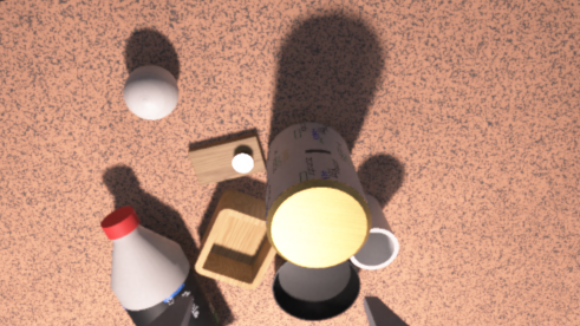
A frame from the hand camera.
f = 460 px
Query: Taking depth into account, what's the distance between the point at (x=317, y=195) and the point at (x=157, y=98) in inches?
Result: roughly 6 inches
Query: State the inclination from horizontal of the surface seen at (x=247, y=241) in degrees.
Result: roughly 0°
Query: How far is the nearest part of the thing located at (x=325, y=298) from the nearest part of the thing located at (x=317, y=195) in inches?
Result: roughly 2 inches
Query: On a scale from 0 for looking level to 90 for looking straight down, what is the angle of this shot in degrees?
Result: roughly 63°
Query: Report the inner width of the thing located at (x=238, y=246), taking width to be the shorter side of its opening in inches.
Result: roughly 2 inches
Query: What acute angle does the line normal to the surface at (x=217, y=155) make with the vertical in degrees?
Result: roughly 0°
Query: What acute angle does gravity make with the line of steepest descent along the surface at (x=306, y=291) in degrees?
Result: roughly 90°
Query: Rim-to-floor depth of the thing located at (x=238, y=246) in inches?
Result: roughly 1 inch
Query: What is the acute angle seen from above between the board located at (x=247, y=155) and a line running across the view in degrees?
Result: roughly 13°
